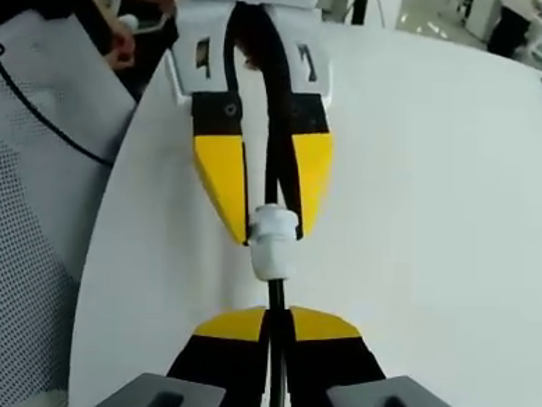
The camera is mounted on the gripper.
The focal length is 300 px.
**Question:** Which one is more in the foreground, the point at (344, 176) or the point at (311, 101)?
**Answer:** point at (311, 101)

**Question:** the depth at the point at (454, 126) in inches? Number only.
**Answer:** 12.6

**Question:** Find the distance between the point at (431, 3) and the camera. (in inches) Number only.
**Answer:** 115.9

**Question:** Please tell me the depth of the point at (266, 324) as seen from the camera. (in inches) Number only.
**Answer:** 3.8

